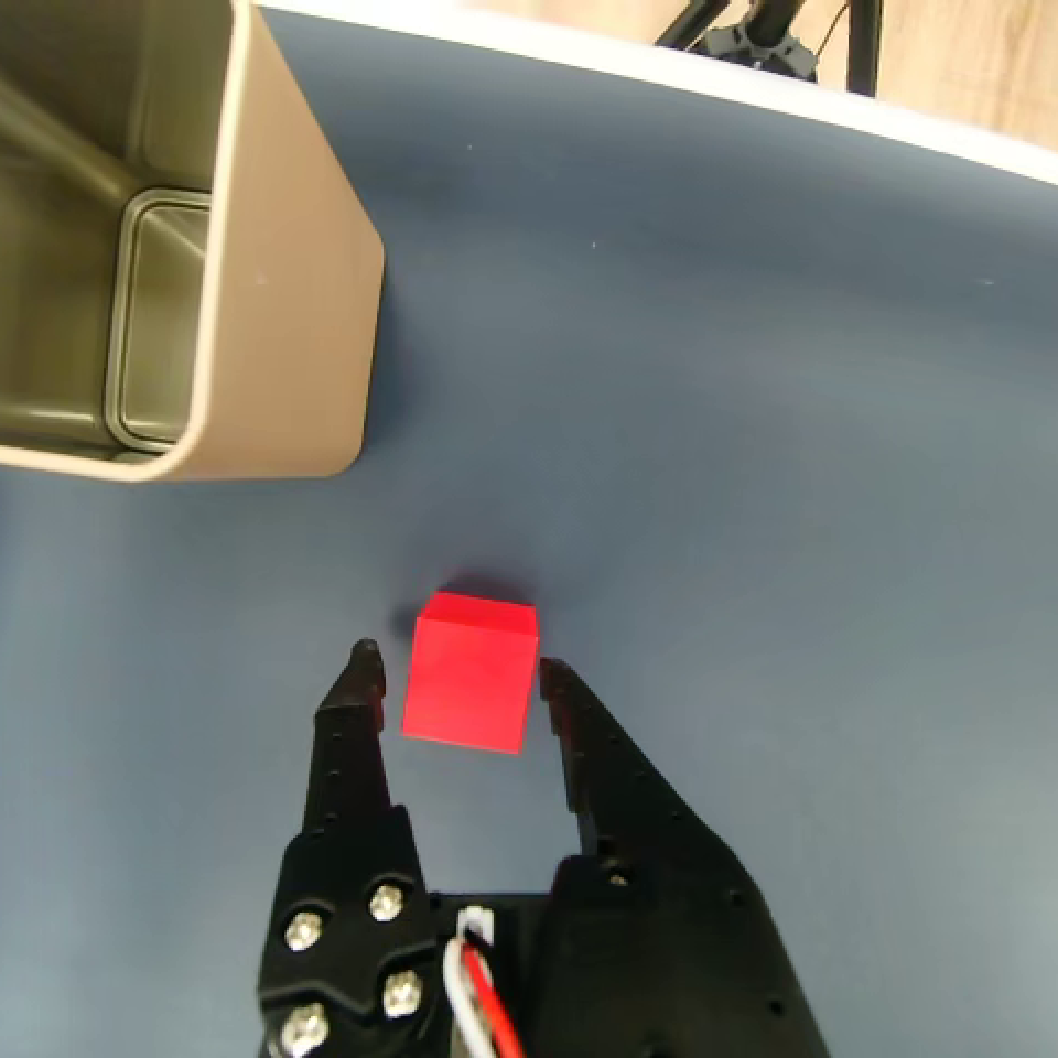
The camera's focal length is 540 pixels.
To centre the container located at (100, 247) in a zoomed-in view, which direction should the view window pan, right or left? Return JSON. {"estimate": "left"}
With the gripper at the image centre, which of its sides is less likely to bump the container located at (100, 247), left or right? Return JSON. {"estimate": "right"}
